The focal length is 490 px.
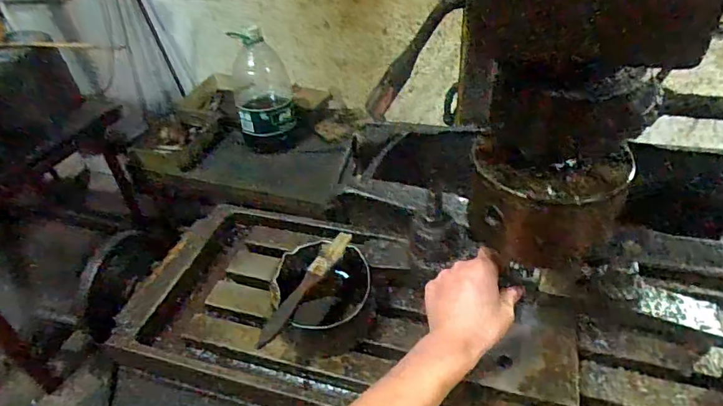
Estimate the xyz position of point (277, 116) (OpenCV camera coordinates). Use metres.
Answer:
(-0.253, -0.261, 1.490)

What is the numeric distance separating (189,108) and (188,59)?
0.32m

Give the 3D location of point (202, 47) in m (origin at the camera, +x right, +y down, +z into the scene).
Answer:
(-0.583, -0.572, 1.808)

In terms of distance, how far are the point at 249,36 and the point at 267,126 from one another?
0.26 m

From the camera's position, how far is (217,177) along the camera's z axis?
1.47m

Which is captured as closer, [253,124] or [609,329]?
[609,329]

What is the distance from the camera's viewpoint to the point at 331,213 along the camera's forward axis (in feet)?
2.29

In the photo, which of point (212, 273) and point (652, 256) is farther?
point (212, 273)

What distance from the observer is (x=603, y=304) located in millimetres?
491

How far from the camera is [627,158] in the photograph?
0.39m

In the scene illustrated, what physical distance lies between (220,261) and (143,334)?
13.8cm

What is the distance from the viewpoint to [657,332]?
46.9 centimetres

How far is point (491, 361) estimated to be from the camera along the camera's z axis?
1.505 feet

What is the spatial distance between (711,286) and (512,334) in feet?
0.80

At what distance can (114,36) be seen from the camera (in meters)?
1.64

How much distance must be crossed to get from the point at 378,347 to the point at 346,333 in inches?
1.38

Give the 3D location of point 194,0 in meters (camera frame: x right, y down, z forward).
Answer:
(-0.582, -0.703, 1.716)

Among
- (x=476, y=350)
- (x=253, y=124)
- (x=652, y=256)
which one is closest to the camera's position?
(x=476, y=350)

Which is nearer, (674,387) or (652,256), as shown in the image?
(674,387)

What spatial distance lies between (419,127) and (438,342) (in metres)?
0.47

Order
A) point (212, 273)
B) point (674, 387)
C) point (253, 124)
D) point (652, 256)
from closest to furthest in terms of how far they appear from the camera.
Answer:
point (674, 387) < point (652, 256) < point (212, 273) < point (253, 124)

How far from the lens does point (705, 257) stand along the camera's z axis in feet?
1.77

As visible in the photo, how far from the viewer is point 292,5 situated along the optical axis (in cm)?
170.4
